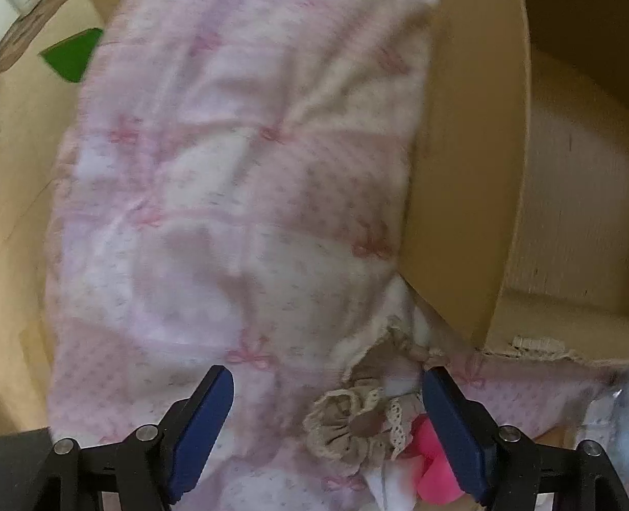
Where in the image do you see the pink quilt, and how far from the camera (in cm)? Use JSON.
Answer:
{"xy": [209, 203], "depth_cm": 13.8}

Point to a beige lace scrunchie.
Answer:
[357, 426]

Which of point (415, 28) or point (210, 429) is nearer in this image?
point (210, 429)

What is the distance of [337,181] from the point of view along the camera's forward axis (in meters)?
0.144

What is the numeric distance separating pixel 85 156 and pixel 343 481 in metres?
0.222

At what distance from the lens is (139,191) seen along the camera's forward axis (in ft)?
0.489

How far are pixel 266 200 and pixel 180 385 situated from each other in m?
0.092

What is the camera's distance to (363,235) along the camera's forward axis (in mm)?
140

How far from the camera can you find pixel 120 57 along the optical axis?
139 mm

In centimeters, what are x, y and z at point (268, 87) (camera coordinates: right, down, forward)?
(-2.6, -9.4, 15.6)

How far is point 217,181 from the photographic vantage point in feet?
0.468

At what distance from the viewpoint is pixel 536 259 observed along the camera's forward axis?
0.143m

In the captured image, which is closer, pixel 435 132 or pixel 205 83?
pixel 435 132

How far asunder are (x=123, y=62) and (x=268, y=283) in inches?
6.53

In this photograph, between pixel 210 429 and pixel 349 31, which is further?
pixel 349 31

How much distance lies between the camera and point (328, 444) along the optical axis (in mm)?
112

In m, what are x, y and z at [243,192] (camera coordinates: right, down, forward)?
(-0.033, -0.029, 0.141)

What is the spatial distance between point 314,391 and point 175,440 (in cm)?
7.0

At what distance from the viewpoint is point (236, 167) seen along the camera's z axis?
145 millimetres
